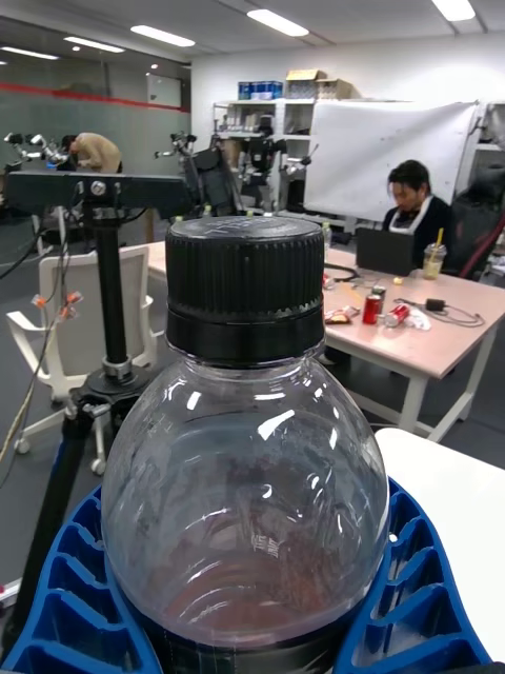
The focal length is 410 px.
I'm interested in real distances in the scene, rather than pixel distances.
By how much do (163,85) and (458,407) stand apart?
295.83 inches

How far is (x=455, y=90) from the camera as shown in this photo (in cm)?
567.6

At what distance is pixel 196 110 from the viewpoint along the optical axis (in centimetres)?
772.5

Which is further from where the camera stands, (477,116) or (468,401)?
(477,116)

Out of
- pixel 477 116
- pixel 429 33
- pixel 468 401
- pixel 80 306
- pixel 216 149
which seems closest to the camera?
pixel 216 149

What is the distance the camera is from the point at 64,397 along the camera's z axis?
1.668 m

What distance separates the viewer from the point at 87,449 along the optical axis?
189.4 centimetres

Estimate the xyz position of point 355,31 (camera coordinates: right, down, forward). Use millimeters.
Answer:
(1468, -4298, 5695)

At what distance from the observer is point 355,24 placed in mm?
5466

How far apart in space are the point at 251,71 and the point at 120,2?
100.53 inches

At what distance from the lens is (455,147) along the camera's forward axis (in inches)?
198.13

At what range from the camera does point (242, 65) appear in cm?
707.6

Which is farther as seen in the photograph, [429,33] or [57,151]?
[429,33]

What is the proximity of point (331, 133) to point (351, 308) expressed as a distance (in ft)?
17.248

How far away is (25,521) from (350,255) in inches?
80.61

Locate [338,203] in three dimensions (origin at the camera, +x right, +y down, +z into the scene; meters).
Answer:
(1.324, -2.032, 6.168)

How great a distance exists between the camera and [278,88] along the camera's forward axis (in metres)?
6.592

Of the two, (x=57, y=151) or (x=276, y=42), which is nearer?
(x=57, y=151)

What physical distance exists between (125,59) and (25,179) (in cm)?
783.5

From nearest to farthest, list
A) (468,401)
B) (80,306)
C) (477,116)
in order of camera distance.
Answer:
(80,306) → (468,401) → (477,116)

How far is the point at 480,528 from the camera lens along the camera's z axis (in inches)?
22.99

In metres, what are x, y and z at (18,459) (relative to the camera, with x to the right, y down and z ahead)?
(-1.023, 0.531, 1.810)

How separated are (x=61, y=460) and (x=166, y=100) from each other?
8.102m
